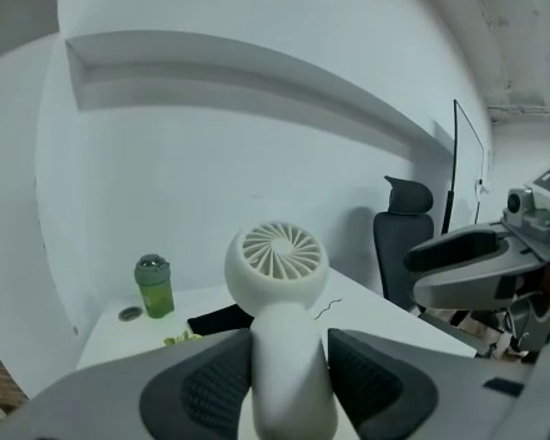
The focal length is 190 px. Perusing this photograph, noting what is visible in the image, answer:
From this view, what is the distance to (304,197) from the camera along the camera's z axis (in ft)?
2.466

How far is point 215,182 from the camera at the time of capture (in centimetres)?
59.6

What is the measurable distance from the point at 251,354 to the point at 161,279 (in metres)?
0.415

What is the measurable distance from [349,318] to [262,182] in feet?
1.684

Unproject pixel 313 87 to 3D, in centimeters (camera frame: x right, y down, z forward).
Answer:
(14.1, -51.9, 65.3)

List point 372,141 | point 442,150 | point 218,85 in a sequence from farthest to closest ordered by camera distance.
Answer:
point 442,150 > point 372,141 > point 218,85

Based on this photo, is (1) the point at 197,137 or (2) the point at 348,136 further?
(2) the point at 348,136

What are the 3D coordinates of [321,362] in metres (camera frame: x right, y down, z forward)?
(0.022, 0.070, 0.076)

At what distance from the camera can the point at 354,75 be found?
58.0cm

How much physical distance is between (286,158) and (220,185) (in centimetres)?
26.1

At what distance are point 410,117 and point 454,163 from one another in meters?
0.407

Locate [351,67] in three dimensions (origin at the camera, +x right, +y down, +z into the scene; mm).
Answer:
(267, -571, 569)

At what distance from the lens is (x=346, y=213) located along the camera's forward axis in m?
0.868

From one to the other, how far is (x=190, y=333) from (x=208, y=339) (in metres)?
0.385

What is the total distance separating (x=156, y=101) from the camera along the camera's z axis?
0.476 meters

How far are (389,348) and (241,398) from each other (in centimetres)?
7.7

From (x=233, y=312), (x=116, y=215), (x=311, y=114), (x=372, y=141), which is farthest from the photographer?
(x=372, y=141)

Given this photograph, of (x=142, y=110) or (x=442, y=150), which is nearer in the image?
(x=142, y=110)

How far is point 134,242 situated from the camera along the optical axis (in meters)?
0.509

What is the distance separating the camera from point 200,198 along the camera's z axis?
0.583 metres

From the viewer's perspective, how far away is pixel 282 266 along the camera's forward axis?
10.5 cm

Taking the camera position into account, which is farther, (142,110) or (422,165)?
(422,165)

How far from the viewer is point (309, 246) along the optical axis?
0.380ft
